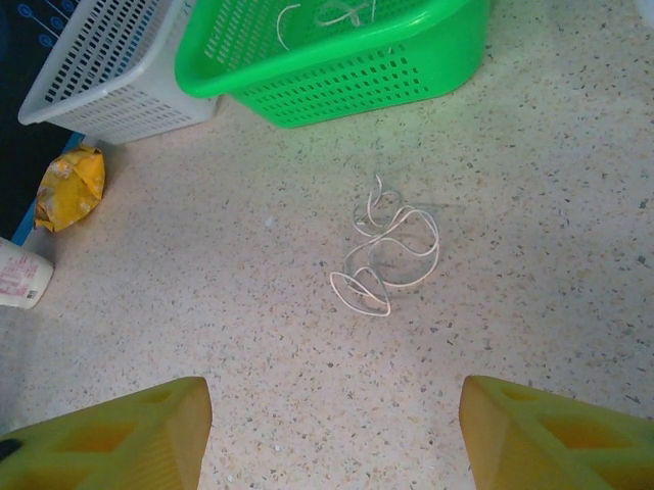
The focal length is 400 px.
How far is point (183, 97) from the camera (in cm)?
40.7
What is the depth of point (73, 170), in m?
0.485
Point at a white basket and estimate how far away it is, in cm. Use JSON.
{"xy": [105, 86], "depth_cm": 36.5}
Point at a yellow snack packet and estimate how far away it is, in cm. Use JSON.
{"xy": [72, 188], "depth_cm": 48.0}
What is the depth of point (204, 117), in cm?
44.6
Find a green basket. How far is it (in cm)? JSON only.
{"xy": [414, 50], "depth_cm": 24.7}
